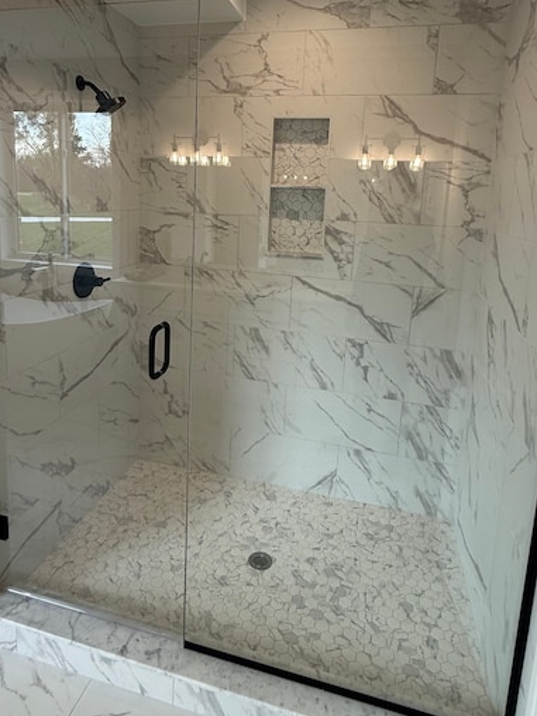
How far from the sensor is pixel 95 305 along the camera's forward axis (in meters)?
2.23

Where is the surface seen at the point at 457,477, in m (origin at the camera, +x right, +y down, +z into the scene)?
(0.88, 0.52, 2.40)

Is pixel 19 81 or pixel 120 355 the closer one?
pixel 19 81

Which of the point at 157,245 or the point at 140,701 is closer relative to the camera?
the point at 140,701

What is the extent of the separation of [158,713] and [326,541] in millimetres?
957

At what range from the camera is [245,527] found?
2412 millimetres

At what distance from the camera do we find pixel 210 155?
2.20 m

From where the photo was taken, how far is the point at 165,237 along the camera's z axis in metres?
2.39

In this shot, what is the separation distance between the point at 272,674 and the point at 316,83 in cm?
228

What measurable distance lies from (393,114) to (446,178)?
37 centimetres

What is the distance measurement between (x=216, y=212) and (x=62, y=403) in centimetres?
115

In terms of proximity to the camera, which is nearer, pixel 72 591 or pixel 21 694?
pixel 21 694

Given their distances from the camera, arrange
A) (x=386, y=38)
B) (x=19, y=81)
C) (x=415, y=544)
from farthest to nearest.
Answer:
(x=415, y=544)
(x=386, y=38)
(x=19, y=81)

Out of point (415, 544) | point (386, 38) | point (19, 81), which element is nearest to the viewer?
point (19, 81)

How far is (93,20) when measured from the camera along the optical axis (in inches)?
69.8

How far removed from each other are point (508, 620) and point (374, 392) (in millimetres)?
1074

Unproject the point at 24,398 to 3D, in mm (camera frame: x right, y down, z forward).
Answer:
(-957, 135, 1860)

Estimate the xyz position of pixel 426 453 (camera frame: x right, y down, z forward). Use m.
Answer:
(0.76, 0.42, 2.47)

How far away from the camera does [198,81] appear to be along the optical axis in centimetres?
210

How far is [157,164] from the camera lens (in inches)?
88.9

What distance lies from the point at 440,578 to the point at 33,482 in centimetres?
172

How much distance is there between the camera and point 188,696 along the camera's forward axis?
1.65m

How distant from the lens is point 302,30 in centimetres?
197
